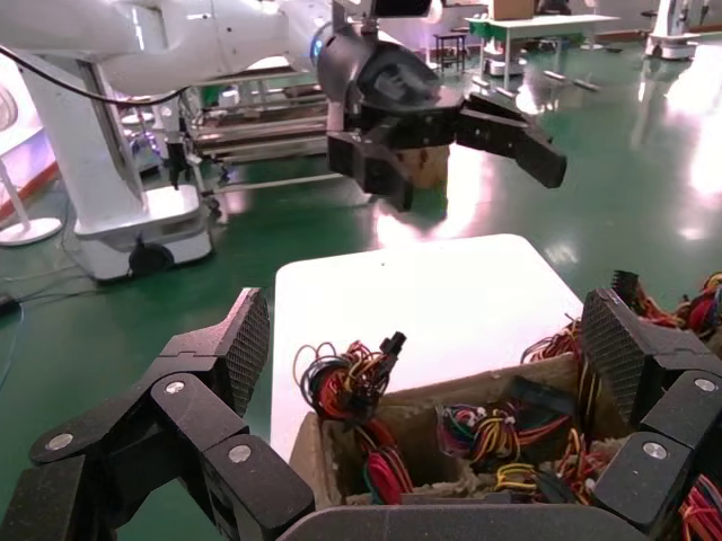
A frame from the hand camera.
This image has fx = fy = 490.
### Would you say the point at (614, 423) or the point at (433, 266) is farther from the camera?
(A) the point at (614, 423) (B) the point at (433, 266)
B

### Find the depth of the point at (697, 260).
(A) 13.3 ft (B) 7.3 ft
B

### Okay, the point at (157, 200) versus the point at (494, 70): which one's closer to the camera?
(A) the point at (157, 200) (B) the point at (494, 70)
A

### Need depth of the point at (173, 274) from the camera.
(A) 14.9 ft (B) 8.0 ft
B

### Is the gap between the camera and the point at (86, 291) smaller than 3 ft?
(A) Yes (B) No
B

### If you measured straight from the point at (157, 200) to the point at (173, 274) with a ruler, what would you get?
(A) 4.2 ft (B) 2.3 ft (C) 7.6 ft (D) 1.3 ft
D

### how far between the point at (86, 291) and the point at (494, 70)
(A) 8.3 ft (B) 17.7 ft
B

